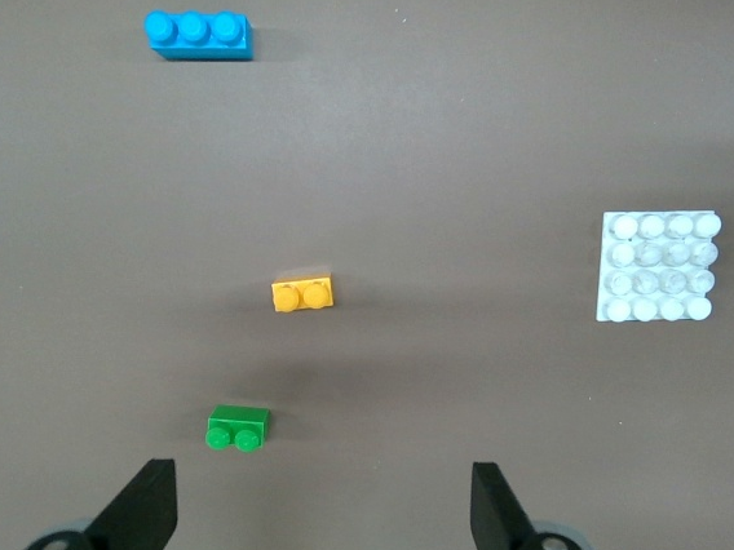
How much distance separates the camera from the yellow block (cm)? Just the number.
53.0

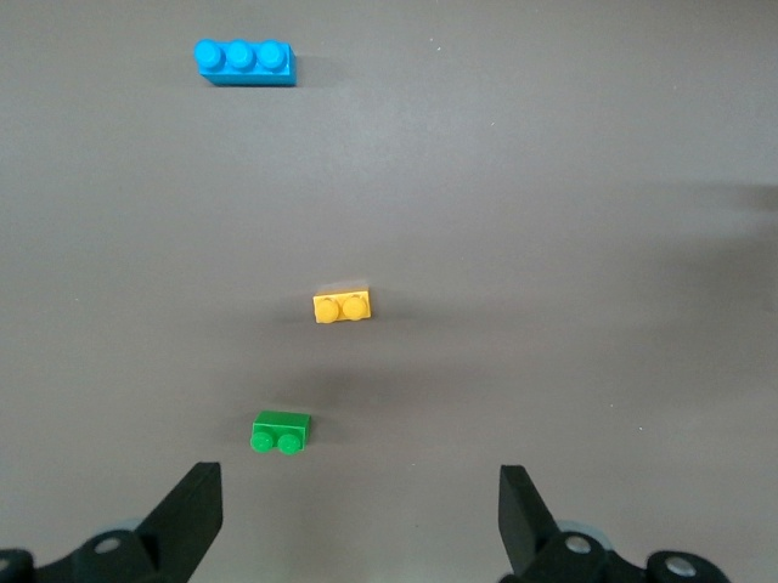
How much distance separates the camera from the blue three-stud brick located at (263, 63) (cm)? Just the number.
47.9

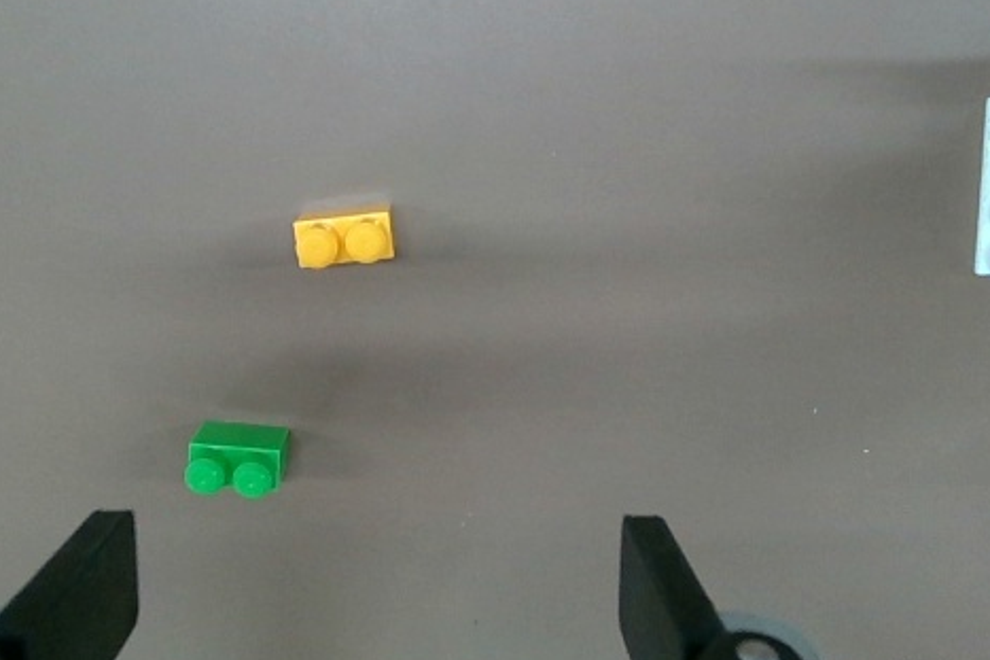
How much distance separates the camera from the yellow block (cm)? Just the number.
53.0

